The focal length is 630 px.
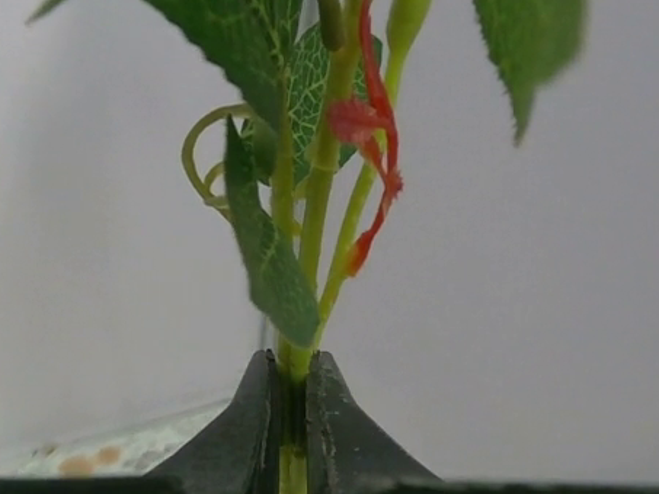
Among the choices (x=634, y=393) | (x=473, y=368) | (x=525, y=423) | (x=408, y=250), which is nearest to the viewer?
(x=634, y=393)

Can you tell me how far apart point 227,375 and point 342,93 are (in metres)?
0.77

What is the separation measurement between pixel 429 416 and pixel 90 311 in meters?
0.38

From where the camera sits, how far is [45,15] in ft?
1.69

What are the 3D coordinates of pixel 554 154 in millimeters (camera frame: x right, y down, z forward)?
(135, -55, 391)

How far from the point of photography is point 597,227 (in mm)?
369

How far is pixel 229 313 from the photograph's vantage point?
0.77 metres

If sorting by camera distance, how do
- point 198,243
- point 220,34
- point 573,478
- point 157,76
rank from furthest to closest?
point 198,243 → point 157,76 → point 573,478 → point 220,34

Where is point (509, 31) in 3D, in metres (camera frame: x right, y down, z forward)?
(0.025, -0.030, 0.091)

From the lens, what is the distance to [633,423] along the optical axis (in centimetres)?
36.4

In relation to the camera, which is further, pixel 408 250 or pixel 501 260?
pixel 408 250

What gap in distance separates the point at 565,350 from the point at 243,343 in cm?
49.2

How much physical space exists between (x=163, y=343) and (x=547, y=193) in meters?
0.51

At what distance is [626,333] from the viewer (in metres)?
0.36

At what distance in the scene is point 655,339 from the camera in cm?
34.4

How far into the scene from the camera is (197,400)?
828mm

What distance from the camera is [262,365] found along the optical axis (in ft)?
0.43

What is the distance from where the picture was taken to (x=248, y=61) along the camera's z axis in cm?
9.0

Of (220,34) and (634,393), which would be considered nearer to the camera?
(220,34)

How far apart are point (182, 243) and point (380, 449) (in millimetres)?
626

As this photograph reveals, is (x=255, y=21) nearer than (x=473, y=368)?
Yes

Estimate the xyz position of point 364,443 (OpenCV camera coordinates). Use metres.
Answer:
(0.005, 0.029, 0.090)

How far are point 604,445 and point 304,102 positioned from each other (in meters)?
0.36
